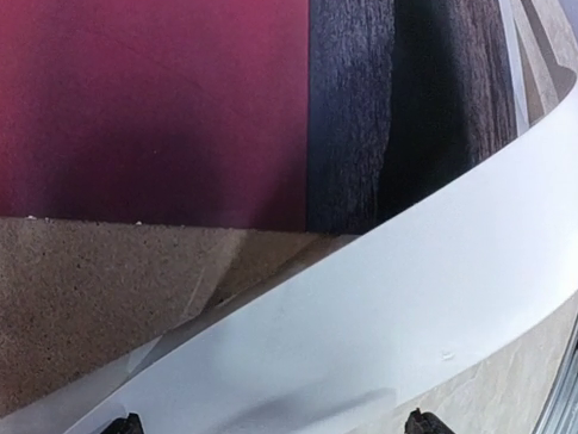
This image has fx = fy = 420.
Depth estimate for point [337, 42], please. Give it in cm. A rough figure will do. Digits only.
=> 13
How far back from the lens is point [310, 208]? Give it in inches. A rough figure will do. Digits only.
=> 5
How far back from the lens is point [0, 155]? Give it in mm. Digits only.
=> 77
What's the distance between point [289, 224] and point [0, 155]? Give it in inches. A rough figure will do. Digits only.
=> 3
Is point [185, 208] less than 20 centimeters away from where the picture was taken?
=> yes
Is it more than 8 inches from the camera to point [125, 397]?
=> no
